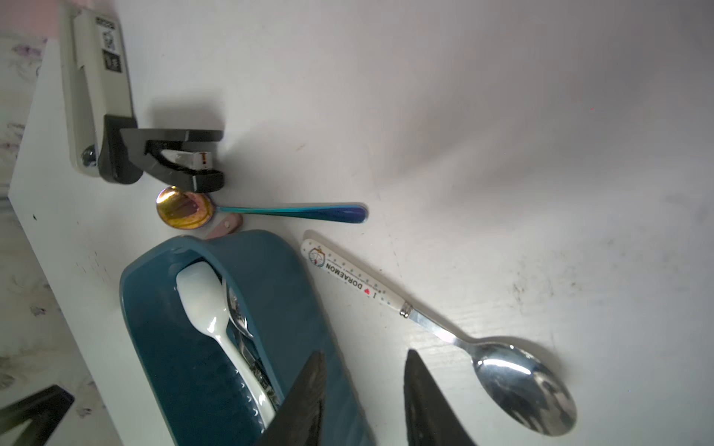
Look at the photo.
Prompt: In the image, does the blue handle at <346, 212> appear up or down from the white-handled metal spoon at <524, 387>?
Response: Up.

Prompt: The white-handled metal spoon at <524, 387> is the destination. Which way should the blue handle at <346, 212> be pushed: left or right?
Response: Right.

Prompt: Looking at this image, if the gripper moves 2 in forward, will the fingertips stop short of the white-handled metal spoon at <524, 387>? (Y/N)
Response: N.

